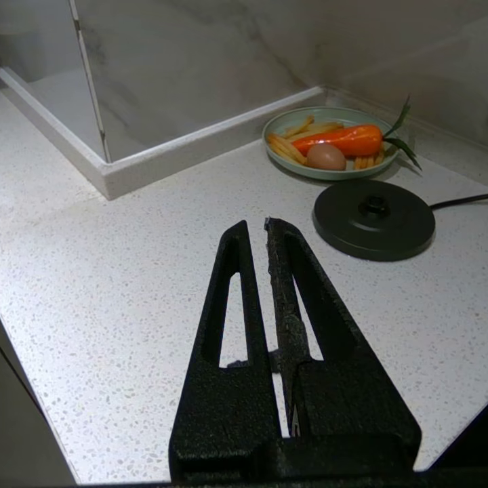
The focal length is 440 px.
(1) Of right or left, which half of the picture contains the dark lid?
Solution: Right.
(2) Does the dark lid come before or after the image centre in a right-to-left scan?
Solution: Before.
